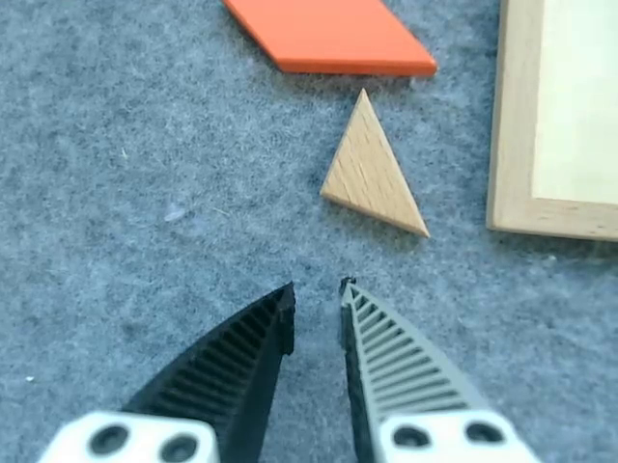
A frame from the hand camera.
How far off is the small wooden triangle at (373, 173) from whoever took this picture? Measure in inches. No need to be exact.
5
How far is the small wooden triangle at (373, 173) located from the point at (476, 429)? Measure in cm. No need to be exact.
7
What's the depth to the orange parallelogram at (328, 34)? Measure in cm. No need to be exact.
13
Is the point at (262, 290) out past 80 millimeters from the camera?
Yes.
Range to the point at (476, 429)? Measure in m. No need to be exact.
0.08
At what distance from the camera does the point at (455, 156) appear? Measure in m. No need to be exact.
0.13
